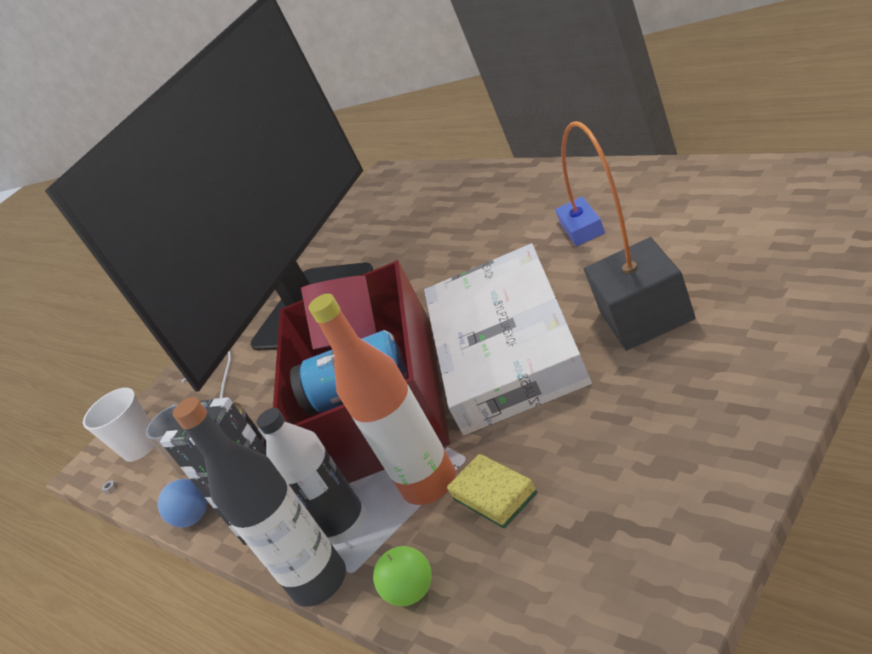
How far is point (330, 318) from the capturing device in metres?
1.01

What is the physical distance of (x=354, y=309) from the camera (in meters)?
1.27

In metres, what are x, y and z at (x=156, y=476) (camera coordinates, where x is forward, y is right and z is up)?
(1.433, -0.433, -0.231)

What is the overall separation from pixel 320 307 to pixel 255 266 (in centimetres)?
53.9

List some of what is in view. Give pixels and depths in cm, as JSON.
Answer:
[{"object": "box", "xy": [501, 341], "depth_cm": 125.4}, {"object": "ball", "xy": [181, 503], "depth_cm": 126.3}]

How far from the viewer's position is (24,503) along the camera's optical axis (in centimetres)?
276.1

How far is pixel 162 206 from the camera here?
135.2cm

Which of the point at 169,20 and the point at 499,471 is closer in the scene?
the point at 499,471

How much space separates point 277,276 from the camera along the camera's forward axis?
5.103ft

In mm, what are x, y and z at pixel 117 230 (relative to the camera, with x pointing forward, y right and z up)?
(1282, -440, 134)

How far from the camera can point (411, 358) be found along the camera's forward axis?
1194 millimetres

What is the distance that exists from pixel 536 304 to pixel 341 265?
52.2cm

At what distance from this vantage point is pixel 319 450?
1.10 meters

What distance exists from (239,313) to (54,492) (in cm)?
43.6

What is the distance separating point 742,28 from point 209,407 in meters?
2.79

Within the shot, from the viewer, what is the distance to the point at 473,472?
1.12 metres

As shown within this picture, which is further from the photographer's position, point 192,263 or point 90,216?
point 192,263
